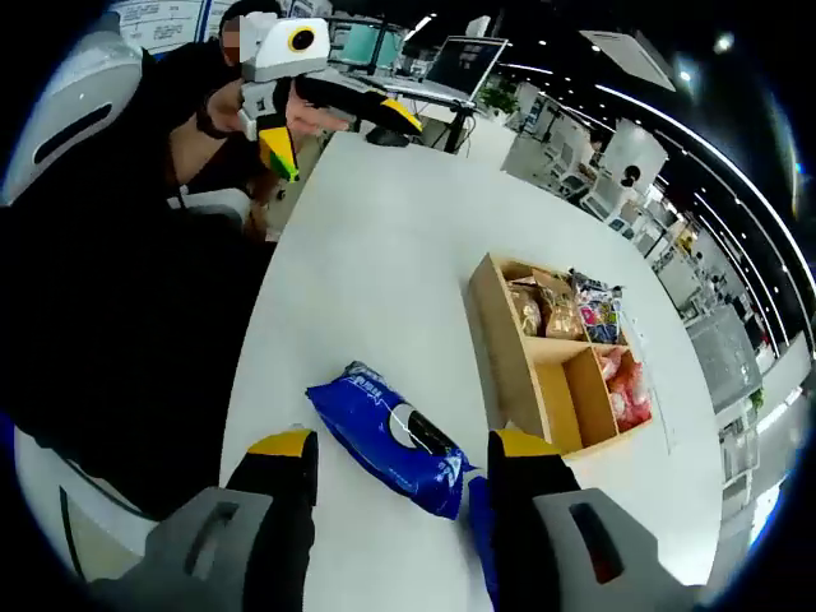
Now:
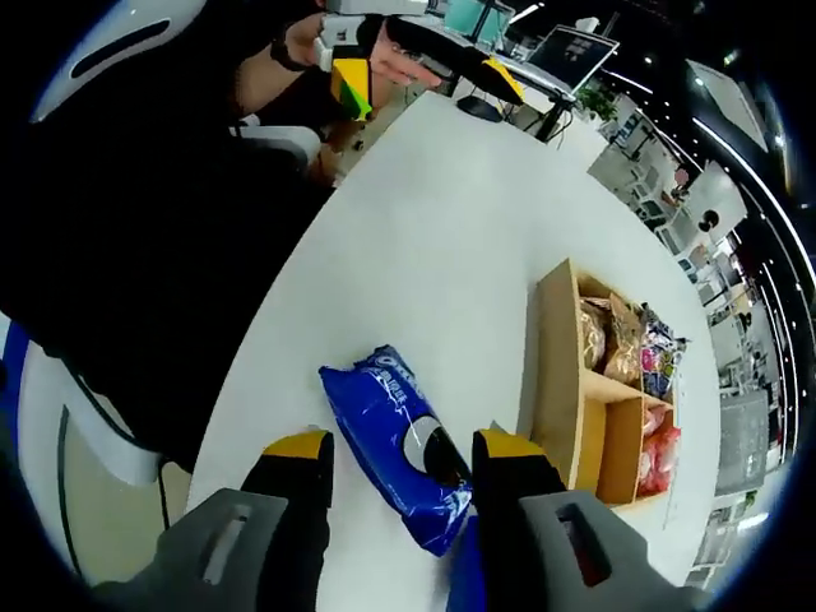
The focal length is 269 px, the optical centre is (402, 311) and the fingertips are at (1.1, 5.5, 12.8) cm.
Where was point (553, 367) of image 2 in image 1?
[500, 343]
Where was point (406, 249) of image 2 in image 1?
[349, 278]
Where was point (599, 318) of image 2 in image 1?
[529, 293]
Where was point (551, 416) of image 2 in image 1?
[511, 383]
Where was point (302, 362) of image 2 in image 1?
[289, 386]
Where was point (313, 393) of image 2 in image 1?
[305, 410]
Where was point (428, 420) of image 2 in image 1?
[403, 407]
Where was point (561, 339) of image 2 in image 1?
[499, 319]
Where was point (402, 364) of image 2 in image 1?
[370, 370]
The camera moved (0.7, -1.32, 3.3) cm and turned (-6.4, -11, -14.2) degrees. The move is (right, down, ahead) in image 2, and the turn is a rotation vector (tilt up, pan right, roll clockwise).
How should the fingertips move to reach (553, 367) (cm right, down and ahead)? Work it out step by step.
Same point in image 1: (500, 343)
Lens distortion: too large to triangulate
Depth ≈ 17.4 cm
Right of the camera ≈ 11.2 cm
Down from the camera ≈ 4.2 cm
Offset = (right, down, depth) - fingertips = (11.2, 4.2, 17.4) - (1.1, 5.5, 12.8) = (10.1, -1.3, 4.6) cm
Between the fingers? no
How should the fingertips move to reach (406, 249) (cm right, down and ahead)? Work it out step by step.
Same point in image 1: (349, 278)
Lens distortion: small
With the camera's turn undone = (349, 278) rotated by (6.4, 11, 14.2) degrees = (414, 242)
Parallax in x = 414 - 406 = 8 px, too small to triangulate
Depth ≈ 21.3 cm
Right of the camera = (x - centre x) · depth / focal length = (406 - 402) · 21.3 / 269 = 0.3 cm
Down from the camera = (y - centre y) · depth / focal length = (249 - 311) · 21.3 / 269 = -4.9 cm
Offset = (right, down, depth) - fingertips = (0.3, -4.9, 21.3) - (1.1, 5.5, 12.8) = (-0.8, -10.4, 8.5) cm
Between the fingers? no
